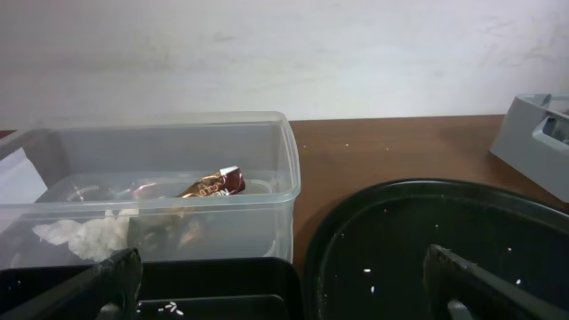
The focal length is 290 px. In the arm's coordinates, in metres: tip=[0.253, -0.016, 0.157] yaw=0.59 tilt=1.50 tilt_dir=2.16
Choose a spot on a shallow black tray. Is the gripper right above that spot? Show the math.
Shallow black tray: pixel (244, 289)
Spot straight below the gripper: below the image
Error right in the image ≈ -0.035 m
Error up in the image ≈ 0.105 m
Image right, in the arm's axes = (cos(yaw), sin(yaw)) = (cos(0.59), sin(0.59)) = (0.831, 0.556)
Image up, in the arm's axes = (-sin(yaw), cos(yaw)) = (-0.556, 0.831)
Move = error right × image right + error up × image up = -0.035 × (0.831, 0.556) + 0.105 × (-0.556, 0.831) = (-0.087, 0.068) m
New position = tip + move = (0.253, -0.016) + (-0.087, 0.068) = (0.166, 0.052) m
Distance to move = √((-0.087)² + 0.068²) = 0.110 m
Lined up (within 0.02 m)? 0.110 ≥ 0.02, so no
